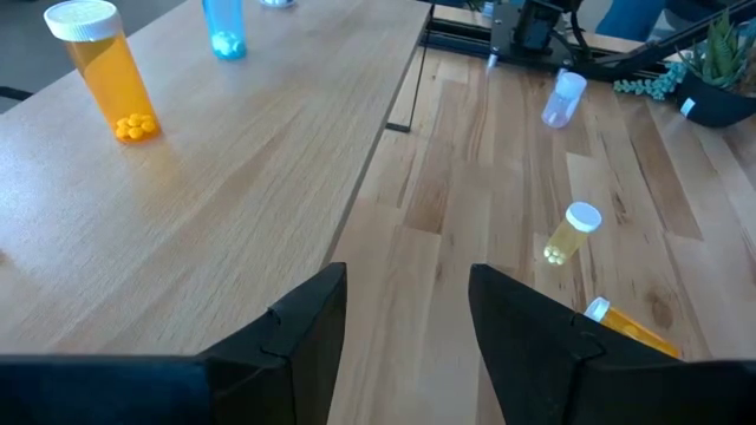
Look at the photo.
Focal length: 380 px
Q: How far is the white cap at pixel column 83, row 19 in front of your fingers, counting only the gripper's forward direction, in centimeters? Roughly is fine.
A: Approx. 8 cm.
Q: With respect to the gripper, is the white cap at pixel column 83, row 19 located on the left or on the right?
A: Left.
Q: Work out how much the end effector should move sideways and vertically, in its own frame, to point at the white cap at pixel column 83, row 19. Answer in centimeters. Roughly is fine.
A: Left by 13 cm, up by 8 cm.
